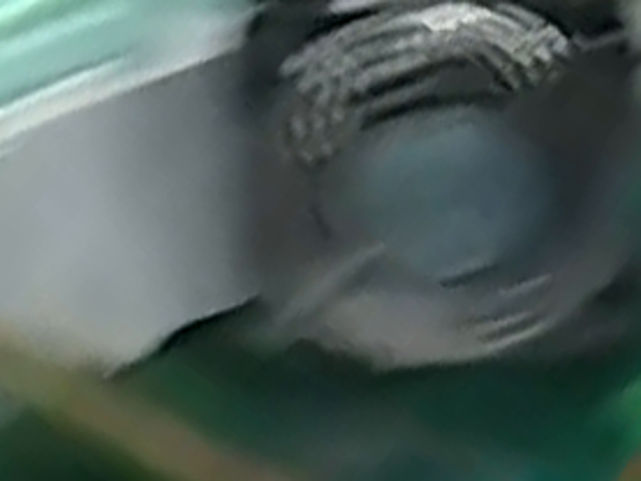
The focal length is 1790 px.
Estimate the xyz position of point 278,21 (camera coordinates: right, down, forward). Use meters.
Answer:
(-0.015, -0.077, 0.630)

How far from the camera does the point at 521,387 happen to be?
68.1cm

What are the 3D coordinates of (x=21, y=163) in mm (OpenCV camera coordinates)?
(-115, -30, 702)

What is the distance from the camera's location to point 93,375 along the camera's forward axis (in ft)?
2.292

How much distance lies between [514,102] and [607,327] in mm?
92

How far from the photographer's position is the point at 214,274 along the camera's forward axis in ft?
2.388

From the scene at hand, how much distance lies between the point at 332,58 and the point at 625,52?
106mm

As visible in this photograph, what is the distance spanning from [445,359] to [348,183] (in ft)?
0.270

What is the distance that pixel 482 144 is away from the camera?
0.648 meters

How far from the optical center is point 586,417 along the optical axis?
0.668 meters

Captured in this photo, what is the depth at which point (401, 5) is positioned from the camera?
2.033 feet

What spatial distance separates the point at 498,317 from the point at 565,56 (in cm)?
10.5

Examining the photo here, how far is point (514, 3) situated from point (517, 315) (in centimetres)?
12.3

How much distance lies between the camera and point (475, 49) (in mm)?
642

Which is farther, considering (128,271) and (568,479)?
(128,271)

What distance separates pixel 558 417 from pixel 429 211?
0.310ft

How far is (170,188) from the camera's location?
702 millimetres

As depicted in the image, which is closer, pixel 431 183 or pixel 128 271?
pixel 431 183

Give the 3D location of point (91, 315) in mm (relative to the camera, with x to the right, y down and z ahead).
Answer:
(-93, 31, 742)

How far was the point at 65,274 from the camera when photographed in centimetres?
73.2
